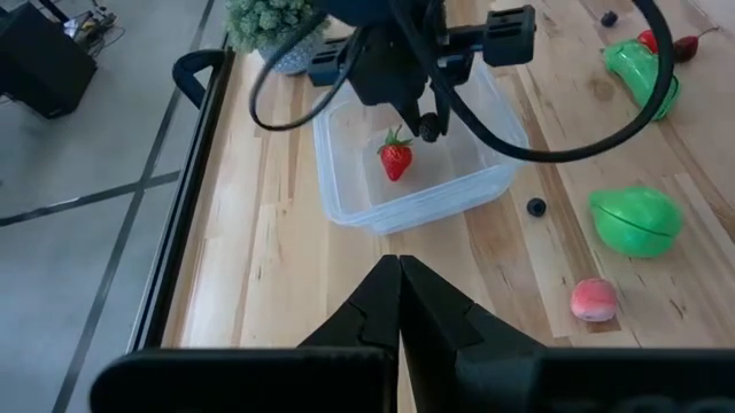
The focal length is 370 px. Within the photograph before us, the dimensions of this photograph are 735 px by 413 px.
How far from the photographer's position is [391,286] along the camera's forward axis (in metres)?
0.08

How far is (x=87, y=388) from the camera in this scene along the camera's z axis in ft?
5.03

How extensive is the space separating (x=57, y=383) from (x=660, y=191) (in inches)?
86.62

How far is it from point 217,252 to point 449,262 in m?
0.25

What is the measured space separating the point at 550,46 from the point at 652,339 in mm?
308

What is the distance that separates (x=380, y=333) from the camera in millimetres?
62

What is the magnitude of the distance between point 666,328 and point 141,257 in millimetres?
2089

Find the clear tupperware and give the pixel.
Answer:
(343, 212)

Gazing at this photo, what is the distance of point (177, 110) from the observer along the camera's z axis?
2.48 metres

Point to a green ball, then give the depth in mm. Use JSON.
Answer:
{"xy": [634, 220], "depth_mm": 242}

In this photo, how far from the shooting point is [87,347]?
165.2 cm

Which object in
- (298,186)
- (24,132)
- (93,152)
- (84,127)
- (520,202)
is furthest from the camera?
(24,132)

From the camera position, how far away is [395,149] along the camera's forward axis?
1.194ft

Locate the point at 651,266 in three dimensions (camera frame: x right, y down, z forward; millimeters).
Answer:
(199, 40, 260)

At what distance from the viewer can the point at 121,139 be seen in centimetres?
253.9

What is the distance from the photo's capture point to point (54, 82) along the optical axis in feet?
9.40

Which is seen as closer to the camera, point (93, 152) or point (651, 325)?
point (651, 325)

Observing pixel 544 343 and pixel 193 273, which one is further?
pixel 193 273

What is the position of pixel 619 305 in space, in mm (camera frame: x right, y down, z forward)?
(172, 66, 255)
